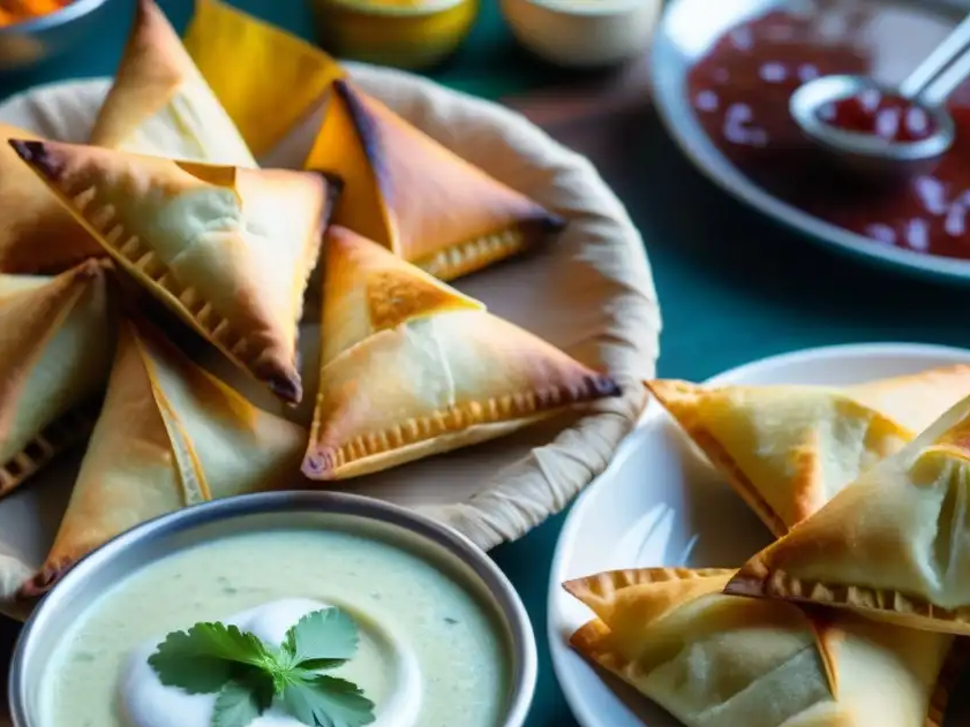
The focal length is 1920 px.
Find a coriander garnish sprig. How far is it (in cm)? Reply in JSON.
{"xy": [268, 672], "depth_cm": 38.9}
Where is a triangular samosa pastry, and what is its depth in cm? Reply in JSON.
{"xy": [807, 432], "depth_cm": 47.6}
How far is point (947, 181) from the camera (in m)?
0.616
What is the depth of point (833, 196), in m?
0.610
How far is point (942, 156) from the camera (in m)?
0.622
